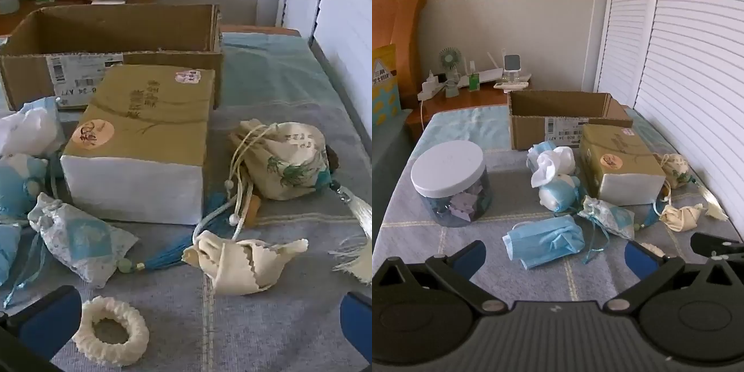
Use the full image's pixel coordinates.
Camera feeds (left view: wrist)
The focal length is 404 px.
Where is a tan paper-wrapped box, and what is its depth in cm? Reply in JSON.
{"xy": [140, 148], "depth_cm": 25.8}
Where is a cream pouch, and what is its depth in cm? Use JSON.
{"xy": [243, 261], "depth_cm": 23.4}
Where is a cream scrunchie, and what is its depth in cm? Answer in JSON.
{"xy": [112, 339], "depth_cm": 22.3}
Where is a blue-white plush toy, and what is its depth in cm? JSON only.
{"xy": [13, 183], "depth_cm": 26.4}
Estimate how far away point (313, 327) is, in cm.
23.5
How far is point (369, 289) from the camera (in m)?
0.255
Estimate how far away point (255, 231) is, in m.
0.288
